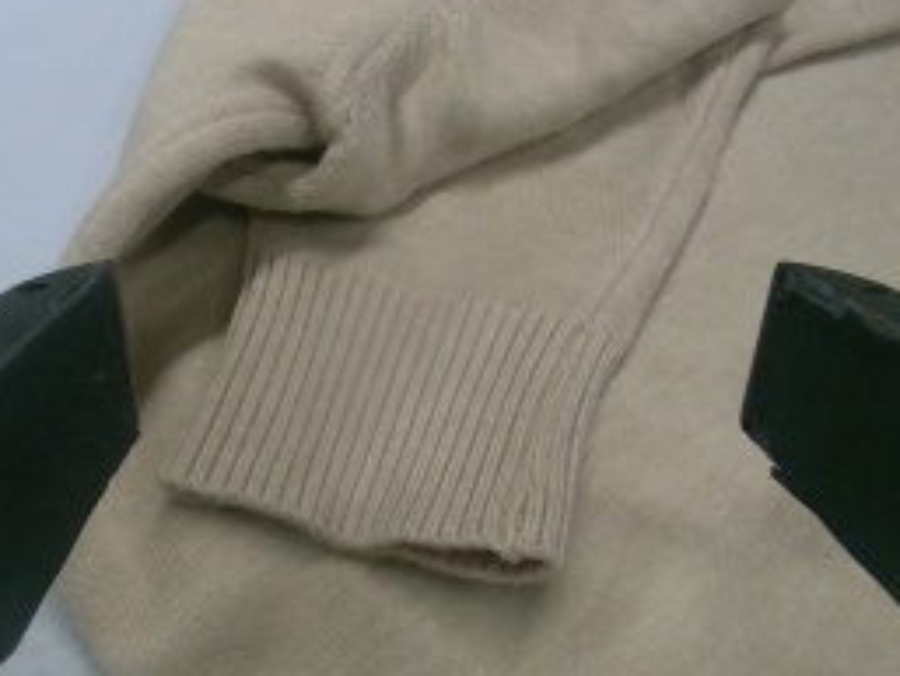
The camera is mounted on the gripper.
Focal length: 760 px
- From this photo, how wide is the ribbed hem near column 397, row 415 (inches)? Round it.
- roughly 3 in
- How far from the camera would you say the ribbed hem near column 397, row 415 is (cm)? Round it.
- roughly 16 cm
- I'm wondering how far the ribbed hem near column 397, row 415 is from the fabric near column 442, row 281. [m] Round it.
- roughly 0.04 m
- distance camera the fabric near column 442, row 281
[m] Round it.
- roughly 0.18 m
